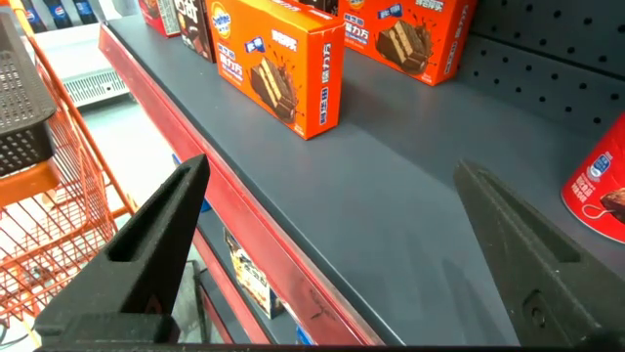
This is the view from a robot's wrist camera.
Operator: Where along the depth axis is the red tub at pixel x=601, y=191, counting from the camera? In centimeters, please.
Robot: About 20.8 cm
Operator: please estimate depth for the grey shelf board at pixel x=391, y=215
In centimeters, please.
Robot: About 23.5 cm
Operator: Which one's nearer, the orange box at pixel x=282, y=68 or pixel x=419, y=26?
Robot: The orange box at pixel x=282, y=68
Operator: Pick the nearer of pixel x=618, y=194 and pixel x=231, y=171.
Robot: Pixel x=618, y=194
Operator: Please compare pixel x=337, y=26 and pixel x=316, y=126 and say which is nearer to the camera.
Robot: Pixel x=337, y=26
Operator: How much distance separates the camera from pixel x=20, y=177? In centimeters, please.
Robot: About 44.7 cm
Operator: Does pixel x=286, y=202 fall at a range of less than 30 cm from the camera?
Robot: Yes
